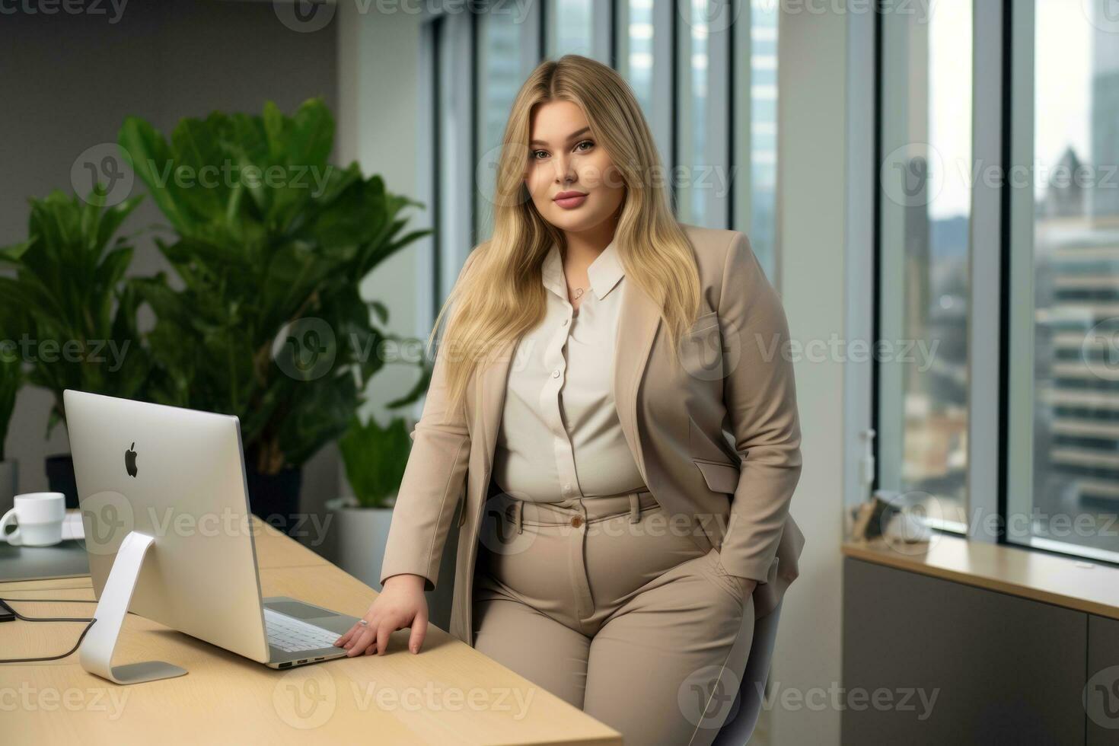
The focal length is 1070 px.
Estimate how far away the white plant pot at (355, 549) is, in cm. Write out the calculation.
Opposite edges: (371, 507), (371, 588)
Actual span ~ 28.8 cm
Span in the image = 588 - 507 = 81 px
Depth = focal length * actual span / span in the image = 1070 * 28.8 / 81 = 380.4 cm
